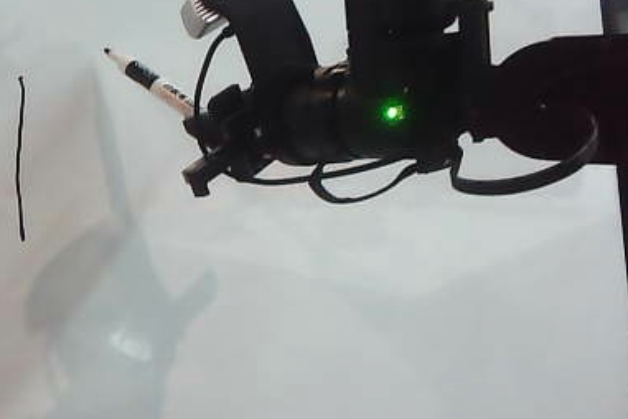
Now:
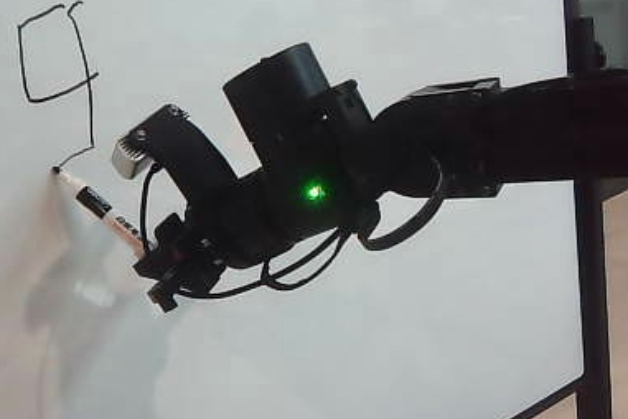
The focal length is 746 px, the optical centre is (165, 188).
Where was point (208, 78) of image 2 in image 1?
hidden
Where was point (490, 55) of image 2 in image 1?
hidden
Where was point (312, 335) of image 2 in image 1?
[357, 393]
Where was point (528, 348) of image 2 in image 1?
[583, 407]
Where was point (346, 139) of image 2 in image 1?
moved
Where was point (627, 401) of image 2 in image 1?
out of view
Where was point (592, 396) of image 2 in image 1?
out of view
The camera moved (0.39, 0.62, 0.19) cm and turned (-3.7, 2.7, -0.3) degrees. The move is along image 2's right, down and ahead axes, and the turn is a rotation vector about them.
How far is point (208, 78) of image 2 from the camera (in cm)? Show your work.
Same point in image 1: hidden, so can't triangulate
Depth ≈ 66.9 cm
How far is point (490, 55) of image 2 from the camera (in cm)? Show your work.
Same point in image 1: hidden, so can't triangulate
Depth ≈ 84.9 cm
